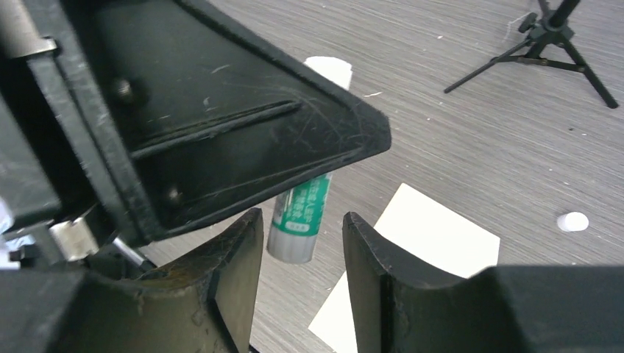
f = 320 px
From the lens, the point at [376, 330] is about 8 cm away.
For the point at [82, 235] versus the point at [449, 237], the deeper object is the point at [449, 237].
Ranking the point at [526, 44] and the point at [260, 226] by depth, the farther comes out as the point at [526, 44].
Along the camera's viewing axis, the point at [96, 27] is 7 cm out.
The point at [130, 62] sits 8 cm from the camera.
